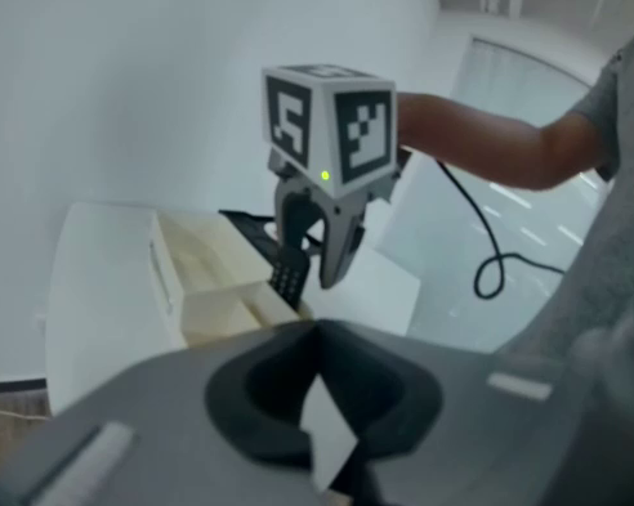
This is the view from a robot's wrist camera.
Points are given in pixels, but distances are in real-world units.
<question>For the log: distance between the point at column 434, row 251 and the point at column 183, row 93?</question>
<answer>Just about 121.7 centimetres.</answer>
<question>Tell me the distance from the viewpoint to the point at column 183, row 93.</question>
<answer>It's roughly 29.0 centimetres from the lens.</answer>
<question>What's the depth to the point at column 282, row 153?</question>
<answer>That's 13.1 centimetres.</answer>
